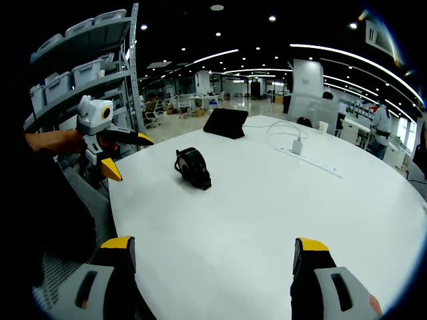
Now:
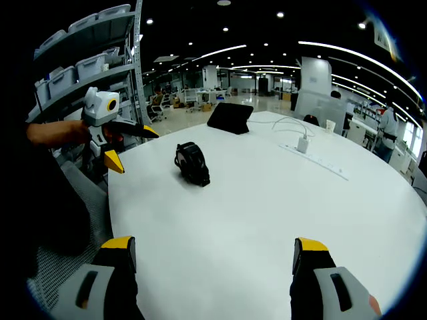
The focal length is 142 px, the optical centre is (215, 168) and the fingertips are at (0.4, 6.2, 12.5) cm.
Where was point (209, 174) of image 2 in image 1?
[210, 178]
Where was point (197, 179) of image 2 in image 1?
[199, 183]
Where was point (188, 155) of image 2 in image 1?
[190, 160]
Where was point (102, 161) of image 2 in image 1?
[99, 169]
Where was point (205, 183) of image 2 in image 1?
[206, 186]
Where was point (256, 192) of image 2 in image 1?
[256, 193]
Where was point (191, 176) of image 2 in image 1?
[193, 180]
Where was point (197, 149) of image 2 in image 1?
[199, 154]
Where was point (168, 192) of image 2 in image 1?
[169, 196]
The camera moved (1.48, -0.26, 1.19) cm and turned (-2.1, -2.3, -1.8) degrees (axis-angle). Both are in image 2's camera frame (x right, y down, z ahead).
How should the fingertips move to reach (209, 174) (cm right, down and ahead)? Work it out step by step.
Same point in image 1: (210, 178)
Lens distortion: small
Without the rotation = (210, 178) rotated by (2.1, 2.3, 1.8) degrees = (215, 173)
Disparity in x = 215 - 209 = 6 px, too small to triangulate
Estimated depth ≈ 33.8 cm
Right of the camera = (x - centre x) · depth / focal length = (209 - 215) · 33.8 / 142 = -1.4 cm
Down from the camera = (y - centre y) · depth / focal length = (174 - 168) · 33.8 / 142 = 1.4 cm
Offset = (right, down, depth) - fingertips = (-1.4, 1.4, 33.8) - (0.4, 6.2, 12.5) = (-1.8, -4.8, 21.3) cm
Between the fingers? no
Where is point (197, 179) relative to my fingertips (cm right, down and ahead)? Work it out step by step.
Same point in image 1: (199, 183)
Lens distortion: small
Without the rotation = (199, 183) rotated by (2.1, 2.3, 1.8) degrees = (204, 177)
Disparity in x = 204 - 197 = 7 px, too small to triangulate
Estimated depth ≈ 32.7 cm
Right of the camera = (x - centre x) · depth / focal length = (197 - 215) · 32.7 / 142 = -4.1 cm
Down from the camera = (y - centre y) · depth / focal length = (179 - 168) · 32.7 / 142 = 2.5 cm
Offset = (right, down, depth) - fingertips = (-4.1, 2.5, 32.7) - (0.4, 6.2, 12.5) = (-4.5, -3.7, 20.2) cm
Between the fingers? no
